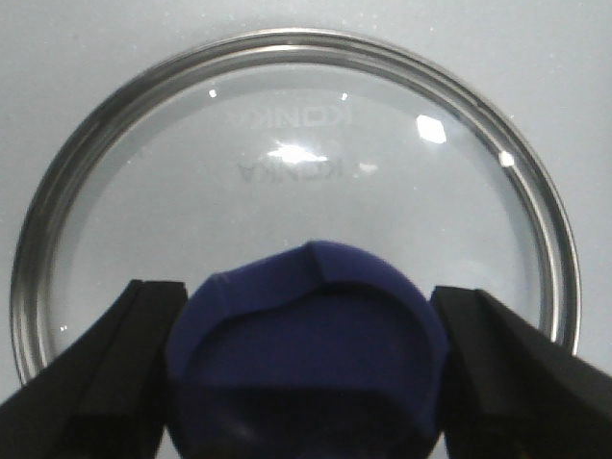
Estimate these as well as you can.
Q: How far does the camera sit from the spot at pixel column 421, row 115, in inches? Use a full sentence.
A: In camera coordinates, the spot at pixel column 421, row 115 has a depth of 6.1 inches.
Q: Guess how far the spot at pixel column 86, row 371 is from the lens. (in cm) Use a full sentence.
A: The spot at pixel column 86, row 371 is at a depth of 7.8 centimetres.
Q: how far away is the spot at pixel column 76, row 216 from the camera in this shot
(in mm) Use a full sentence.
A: The z-distance from the camera to the spot at pixel column 76, row 216 is 157 millimetres.
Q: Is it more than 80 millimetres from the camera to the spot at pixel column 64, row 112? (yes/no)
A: Yes.
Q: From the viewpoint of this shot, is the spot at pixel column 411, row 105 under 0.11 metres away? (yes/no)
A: No.
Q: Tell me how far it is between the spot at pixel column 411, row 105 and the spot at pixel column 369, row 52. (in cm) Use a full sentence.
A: The 3D distance between the spot at pixel column 411, row 105 and the spot at pixel column 369, row 52 comes to 2.2 centimetres.
